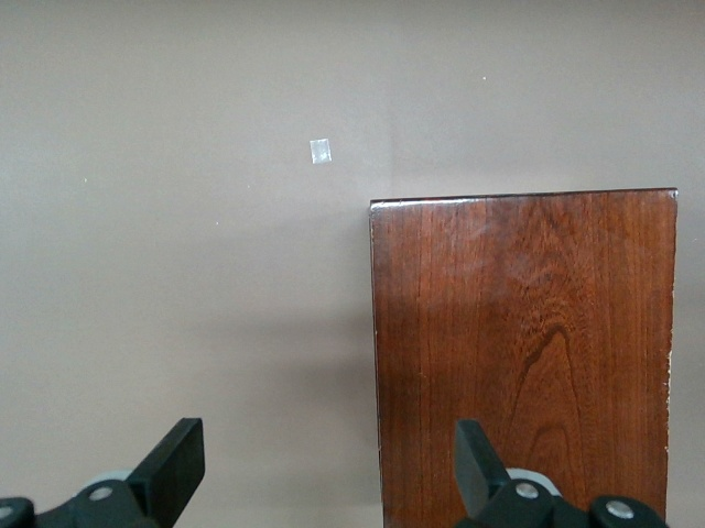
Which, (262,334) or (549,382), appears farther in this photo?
(262,334)

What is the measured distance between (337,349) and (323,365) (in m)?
0.031

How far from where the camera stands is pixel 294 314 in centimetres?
58.0

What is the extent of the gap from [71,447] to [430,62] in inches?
28.53

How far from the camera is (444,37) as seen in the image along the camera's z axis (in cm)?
54.0

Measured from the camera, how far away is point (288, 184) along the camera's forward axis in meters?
0.562

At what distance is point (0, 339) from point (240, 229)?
14.69 inches

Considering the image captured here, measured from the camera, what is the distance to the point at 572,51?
0.540 metres

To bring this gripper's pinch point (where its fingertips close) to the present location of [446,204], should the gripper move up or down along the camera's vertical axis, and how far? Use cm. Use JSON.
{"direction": "up", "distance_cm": 11.6}

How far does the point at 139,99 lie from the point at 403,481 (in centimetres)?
55.2

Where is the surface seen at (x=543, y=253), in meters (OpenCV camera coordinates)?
(0.158, -0.013, 0.358)

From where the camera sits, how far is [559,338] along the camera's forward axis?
366 mm

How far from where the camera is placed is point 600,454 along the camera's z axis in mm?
377

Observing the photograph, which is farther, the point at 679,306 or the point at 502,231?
the point at 679,306

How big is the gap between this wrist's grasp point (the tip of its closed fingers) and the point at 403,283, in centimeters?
21.0

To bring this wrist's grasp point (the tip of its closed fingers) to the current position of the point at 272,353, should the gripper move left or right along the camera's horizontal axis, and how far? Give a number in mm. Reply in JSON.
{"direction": "left", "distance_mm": 104}

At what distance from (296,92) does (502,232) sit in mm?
340

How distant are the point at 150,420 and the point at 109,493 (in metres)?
0.566

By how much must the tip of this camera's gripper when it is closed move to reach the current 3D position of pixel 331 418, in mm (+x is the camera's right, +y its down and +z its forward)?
(-24, 147, 431)

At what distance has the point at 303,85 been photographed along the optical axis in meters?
0.548

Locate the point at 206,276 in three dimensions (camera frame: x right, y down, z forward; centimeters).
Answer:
(-20.2, 1.1, 57.6)

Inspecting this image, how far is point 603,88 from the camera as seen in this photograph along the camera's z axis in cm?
54.4

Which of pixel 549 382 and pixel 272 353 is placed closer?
pixel 549 382

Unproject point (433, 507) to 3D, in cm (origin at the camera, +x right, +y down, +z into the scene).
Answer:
(7.0, 21.7, 38.4)

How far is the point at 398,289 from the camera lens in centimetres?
36.2
